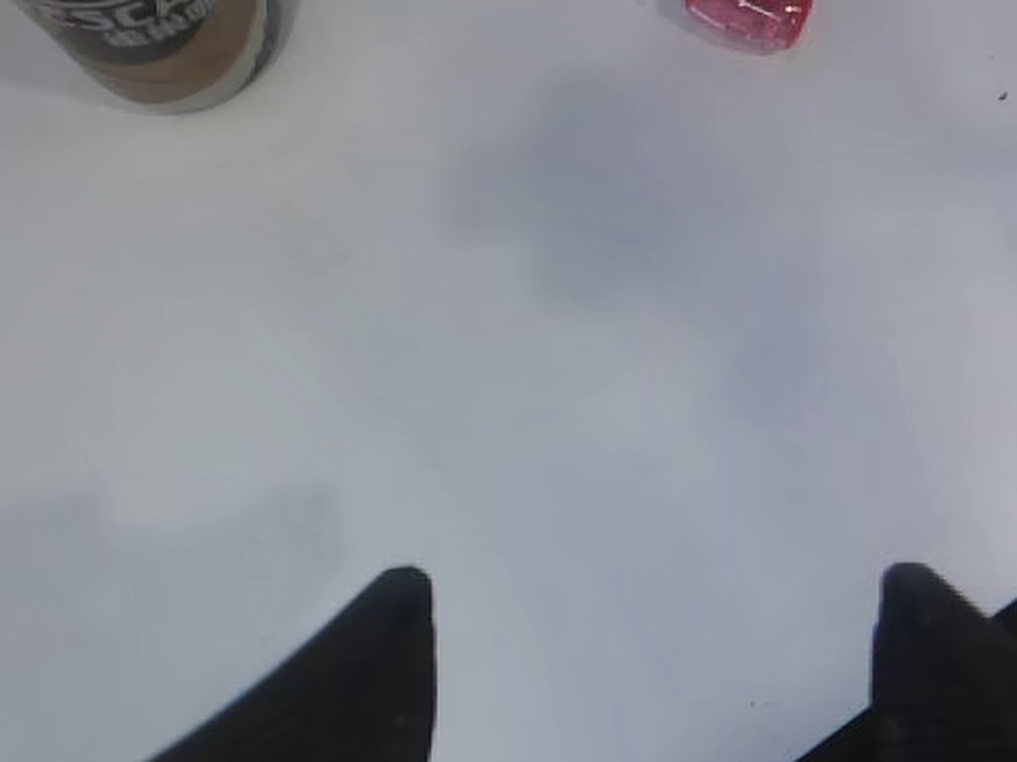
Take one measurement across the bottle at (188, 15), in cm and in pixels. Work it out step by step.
Actual size: about 6.5 cm
Edges: (31, 15), (277, 15)
Size in the image = 277 - 31 = 246 px
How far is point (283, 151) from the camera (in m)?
0.29
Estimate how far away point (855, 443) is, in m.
0.30
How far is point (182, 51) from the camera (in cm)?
25.3
